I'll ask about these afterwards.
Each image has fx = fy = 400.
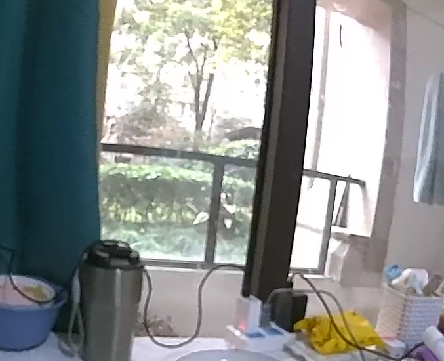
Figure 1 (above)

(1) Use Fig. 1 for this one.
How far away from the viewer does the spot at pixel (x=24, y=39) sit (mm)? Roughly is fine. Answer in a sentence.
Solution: Looking through the camera, the spot at pixel (x=24, y=39) is about 562 millimeters away.
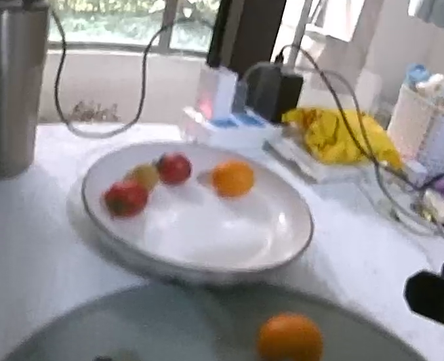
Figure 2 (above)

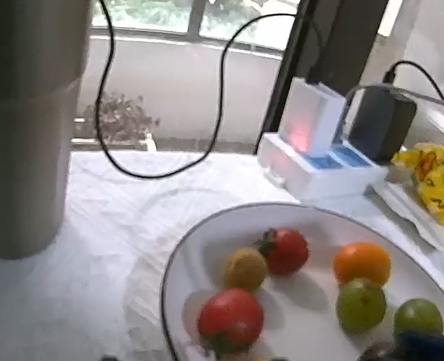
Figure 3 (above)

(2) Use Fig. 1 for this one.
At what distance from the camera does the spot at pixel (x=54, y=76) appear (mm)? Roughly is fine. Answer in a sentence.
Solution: Measured from the camera, the spot at pixel (x=54, y=76) is 526 millimeters away.
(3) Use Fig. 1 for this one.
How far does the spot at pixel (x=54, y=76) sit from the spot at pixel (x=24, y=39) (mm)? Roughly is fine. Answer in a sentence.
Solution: The segment joining the spot at pixel (x=24, y=39) and the spot at pixel (x=54, y=76) has a length of 116 millimeters.
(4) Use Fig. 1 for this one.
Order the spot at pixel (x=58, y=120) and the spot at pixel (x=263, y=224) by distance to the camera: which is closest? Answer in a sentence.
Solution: Of the spot at pixel (x=58, y=120) and the spot at pixel (x=263, y=224), the one in front from the camera's view is the spot at pixel (x=58, y=120).
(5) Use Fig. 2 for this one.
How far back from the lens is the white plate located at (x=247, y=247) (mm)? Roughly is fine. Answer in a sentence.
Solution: The distance between the camera and the white plate located at (x=247, y=247) comes out to 299 millimeters.
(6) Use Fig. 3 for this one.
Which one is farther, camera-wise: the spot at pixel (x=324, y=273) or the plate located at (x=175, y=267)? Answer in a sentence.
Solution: Of the spot at pixel (x=324, y=273) and the plate located at (x=175, y=267), the camera is farther from the spot at pixel (x=324, y=273).
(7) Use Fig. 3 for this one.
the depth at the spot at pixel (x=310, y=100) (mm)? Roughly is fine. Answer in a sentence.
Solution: The depth at the spot at pixel (x=310, y=100) is 324 millimeters.
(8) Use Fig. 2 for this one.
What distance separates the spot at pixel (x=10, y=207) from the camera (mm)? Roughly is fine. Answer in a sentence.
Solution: The spot at pixel (x=10, y=207) sits 283 millimeters from the camera.
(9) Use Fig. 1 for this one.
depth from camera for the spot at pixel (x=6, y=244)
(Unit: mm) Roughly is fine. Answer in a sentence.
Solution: The spot at pixel (x=6, y=244) sits 607 millimeters from the camera.
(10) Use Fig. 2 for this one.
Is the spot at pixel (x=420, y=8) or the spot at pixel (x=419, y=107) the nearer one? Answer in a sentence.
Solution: Checking the spot at pixel (x=420, y=8) against the spot at pixel (x=419, y=107), the one with less depth is the spot at pixel (x=419, y=107).
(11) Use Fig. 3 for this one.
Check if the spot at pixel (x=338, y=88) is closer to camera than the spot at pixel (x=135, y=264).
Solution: no
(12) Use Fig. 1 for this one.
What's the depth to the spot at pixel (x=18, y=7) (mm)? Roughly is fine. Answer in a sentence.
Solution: From where the picture was taken, the spot at pixel (x=18, y=7) is about 552 millimeters away.
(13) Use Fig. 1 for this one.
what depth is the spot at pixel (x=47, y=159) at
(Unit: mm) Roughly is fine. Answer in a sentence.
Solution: Seen from the camera, the spot at pixel (x=47, y=159) lies at a depth of 552 millimeters.
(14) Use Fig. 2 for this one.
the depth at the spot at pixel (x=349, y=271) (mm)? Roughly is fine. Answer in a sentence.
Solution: The camera is separated from the spot at pixel (x=349, y=271) by 312 millimeters.
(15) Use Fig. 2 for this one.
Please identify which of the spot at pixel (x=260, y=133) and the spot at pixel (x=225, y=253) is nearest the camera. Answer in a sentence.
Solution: For the spot at pixel (x=260, y=133) versus the spot at pixel (x=225, y=253), closer to the camera is the spot at pixel (x=225, y=253).
